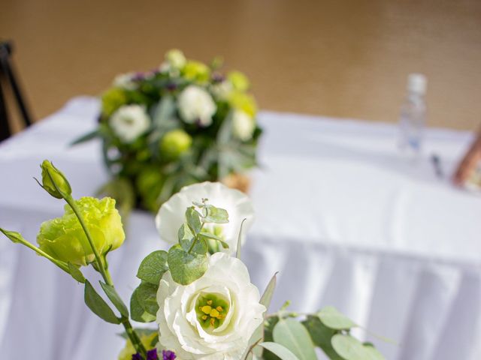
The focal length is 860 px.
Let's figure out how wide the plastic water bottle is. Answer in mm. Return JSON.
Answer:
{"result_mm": 58}
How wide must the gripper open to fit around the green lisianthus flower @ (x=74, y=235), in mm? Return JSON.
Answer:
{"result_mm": 64}
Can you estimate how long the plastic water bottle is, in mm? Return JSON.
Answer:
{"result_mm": 188}
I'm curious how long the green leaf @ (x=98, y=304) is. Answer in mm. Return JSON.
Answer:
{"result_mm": 40}
